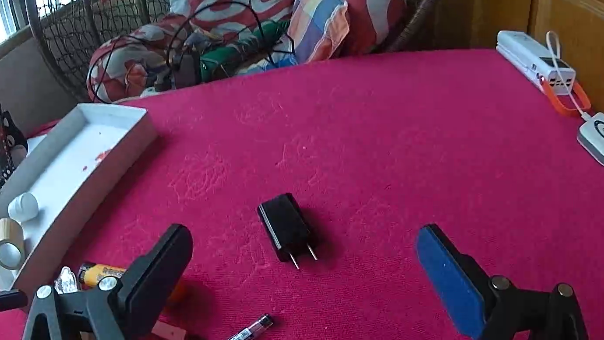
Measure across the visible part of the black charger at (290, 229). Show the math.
Real size ≈ 2.8 cm
Edges: (269, 240), (307, 222)
Size in pixels = √((307 - 269)² + (240 - 222)²) = 42 px
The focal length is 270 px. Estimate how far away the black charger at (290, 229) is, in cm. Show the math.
Distance = focal length · real size / size in pixels = 270 · 2.8 / 42 = 18.0 cm
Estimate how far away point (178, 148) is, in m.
0.29
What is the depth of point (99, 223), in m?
0.22
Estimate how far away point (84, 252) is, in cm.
18.8
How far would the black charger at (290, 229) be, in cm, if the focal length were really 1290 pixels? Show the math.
Distance = focal length · real size / size in pixels = 1290 · 2.8 / 42 = 86.0 cm
